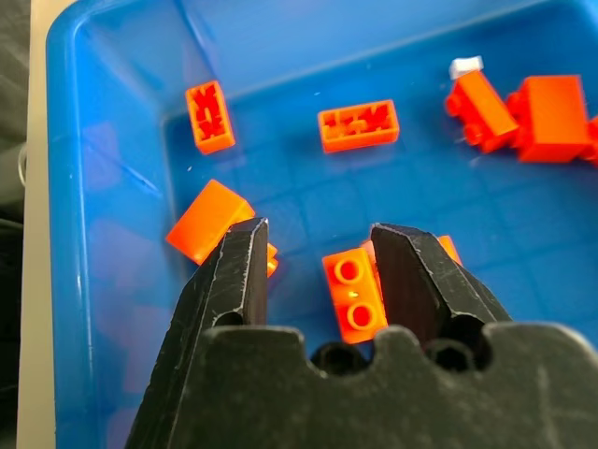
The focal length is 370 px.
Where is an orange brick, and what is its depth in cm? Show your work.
Position in the image: (353, 290)
Edges: (345, 250), (369, 339)
Size in pixels = √((369 − 345)² + (339 − 250)²) = 92 px
Physical size ≈ 3.4 cm
Distance from the camera = focal length × physical size / size in pixels = 370 × 3.4 / 92 = 13.7 cm
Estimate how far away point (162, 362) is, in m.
0.065
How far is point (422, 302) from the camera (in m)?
0.073
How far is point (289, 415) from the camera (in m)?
0.050
